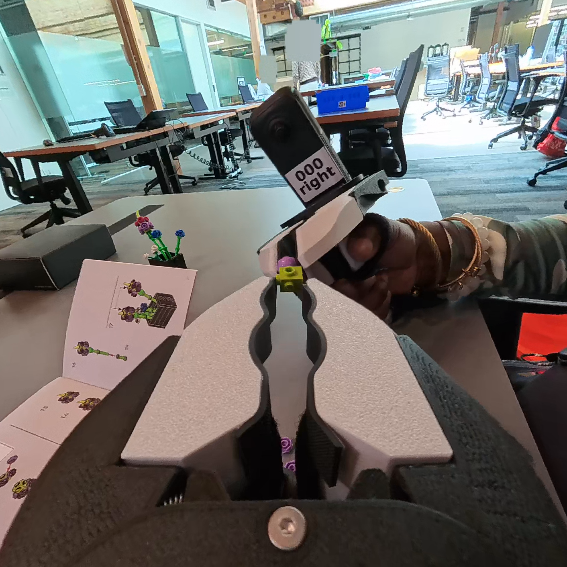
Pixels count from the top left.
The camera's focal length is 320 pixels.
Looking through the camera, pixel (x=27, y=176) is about 4.265 m away.
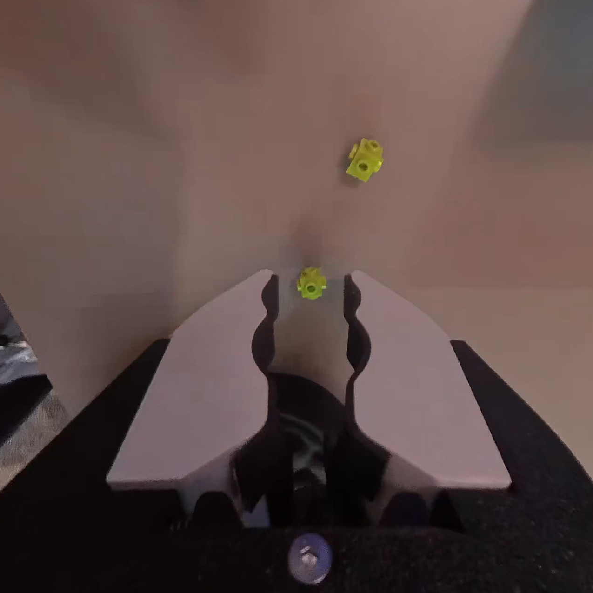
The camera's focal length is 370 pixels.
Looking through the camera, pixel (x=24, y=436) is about 1.199 m away.
